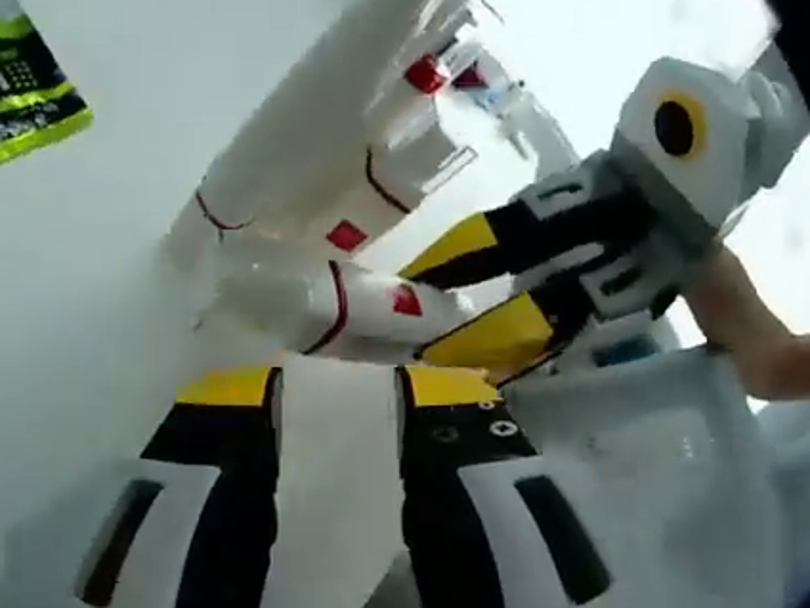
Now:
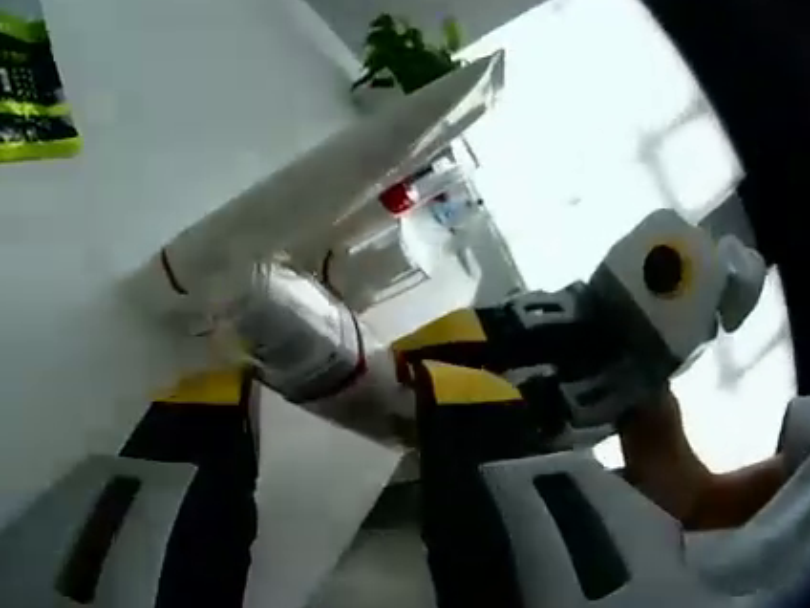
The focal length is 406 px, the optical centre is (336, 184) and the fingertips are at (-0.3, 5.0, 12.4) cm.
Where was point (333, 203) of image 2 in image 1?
[352, 98]
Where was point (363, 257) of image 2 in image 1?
[405, 147]
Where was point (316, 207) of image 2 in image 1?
[333, 106]
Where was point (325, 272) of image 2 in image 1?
[369, 171]
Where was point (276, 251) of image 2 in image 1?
[305, 163]
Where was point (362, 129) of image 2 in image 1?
[358, 9]
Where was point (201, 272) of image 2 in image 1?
[234, 204]
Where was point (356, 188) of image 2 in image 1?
[372, 77]
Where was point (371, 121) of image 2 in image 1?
out of view
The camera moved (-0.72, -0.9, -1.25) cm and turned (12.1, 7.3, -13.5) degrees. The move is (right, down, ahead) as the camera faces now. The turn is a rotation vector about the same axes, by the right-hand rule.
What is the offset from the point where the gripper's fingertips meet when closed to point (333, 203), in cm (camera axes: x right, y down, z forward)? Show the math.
Same point in image 1: (352, 98)
Lens distortion: small
Corrected for the turn = (352, 98) rotated by (-12.1, -7.3, 13.5) degrees = (310, 184)
Shift in x = 310 − 333 = -23 px
Pixels from centre = 310 − 336 = -26 px
Depth = (focal length × move right − pixels from centre × move ahead) ÷ shift = (406 × (-0.72) − (-26) × (-1.25)) ÷ (-23) = (-292.32 − 32.5) ÷ (-23) = -324.82 ÷ (-23) = 14.1 cm
Right of the camera = (x − centre x) × depth ÷ focal length = (333 − 336) × 14.1 ÷ 406 = -0.1 cm
Down from the camera = (y − centre y) × depth ÷ focal length = (203 − 184) × 14.1 ÷ 406 = 0.7 cm
From the fingertips = (right, down, depth) − fingertips = (-0.1, 0.7, 14.1) − (-0.3, 5.0, 12.4) = (0.2, -4.3, 1.7) cm
Between the fingers? no
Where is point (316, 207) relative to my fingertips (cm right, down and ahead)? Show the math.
Same point in image 1: (333, 106)
Lens distortion: small
Corrected for the turn = (333, 106) rotated by (-12.1, -7.3, 13.5) degrees = (290, 187)
Shift in x = 290 − 316 = -26 px
Pixels from centre = 290 − 336 = -46 px
Depth = (focal length × move right − pixels from centre × move ahead) ÷ shift = (406 × (-0.72) − (-46) × (-1.25)) ÷ (-26) = (-292.32 − 57.5) ÷ (-26) = -349.82 ÷ (-26) = 13.5 cm
Right of the camera = (x − centre x) × depth ÷ focal length = (316 − 336) × 13.5 ÷ 406 = -0.7 cm
Down from the camera = (y − centre y) × depth ÷ focal length = (207 − 184) × 13.5 ÷ 406 = 0.8 cm
From the fingertips = (right, down, depth) − fingertips = (-0.7, 0.8, 13.5) − (-0.3, 5.0, 12.4) = (-0.4, -4.2, 1.1) cm
Between the fingers? no
